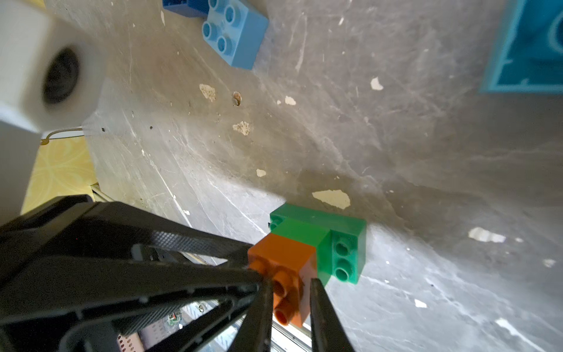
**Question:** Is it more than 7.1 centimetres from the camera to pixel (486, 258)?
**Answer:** yes

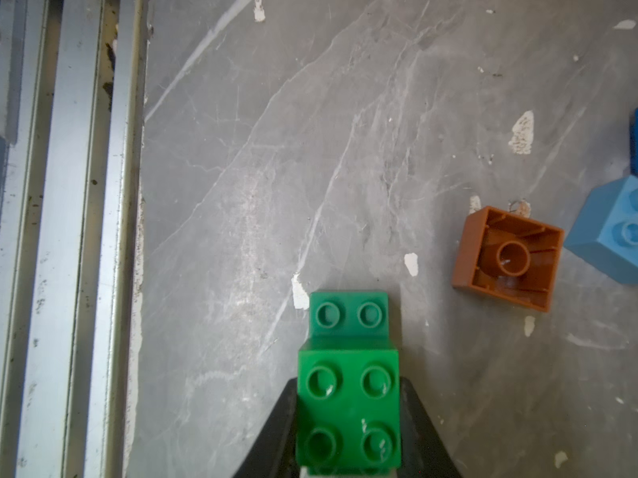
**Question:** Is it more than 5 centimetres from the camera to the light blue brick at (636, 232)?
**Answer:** yes

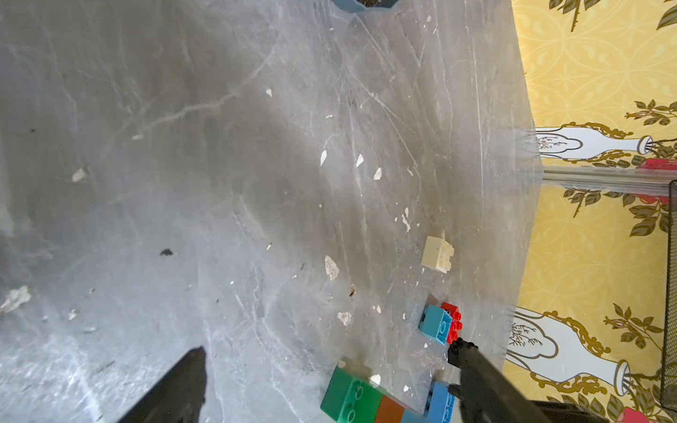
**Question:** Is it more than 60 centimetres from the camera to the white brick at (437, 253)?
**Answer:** no

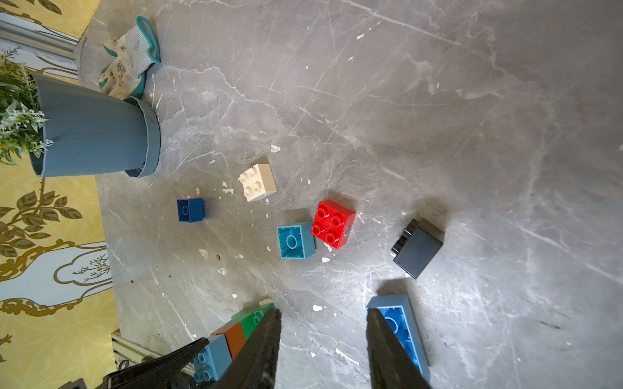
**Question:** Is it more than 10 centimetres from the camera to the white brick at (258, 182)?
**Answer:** yes

